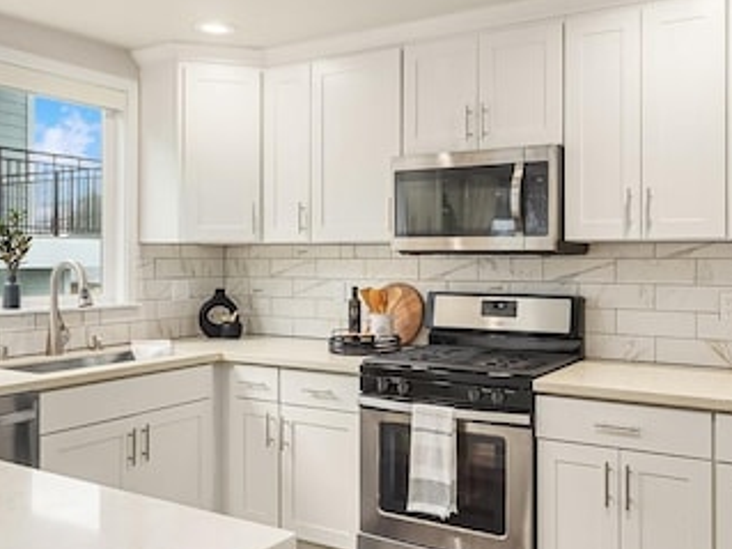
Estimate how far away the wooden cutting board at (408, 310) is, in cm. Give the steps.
Edges: (405, 282), (406, 345)
Physical span ≈ 30.5 cm
Span in pixels = √((406 − 405)² + (345 − 282)²) = 63 px
Focal length ≈ 790 px
Depth = focal length × physical span ÷ span in pixels = 790 × 30.5 ÷ 63 = 382.5 cm
